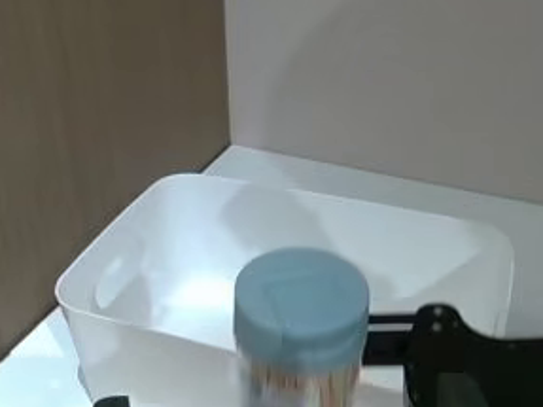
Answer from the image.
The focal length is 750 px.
(1) Does the grey-blue lid at (299, 298) measure less than 1 inch from side to side? (yes/no)
Solution: No.
(2) What's the depth of the grey-blue lid at (299, 298) in this frame? Use inches.
Solution: 10.7
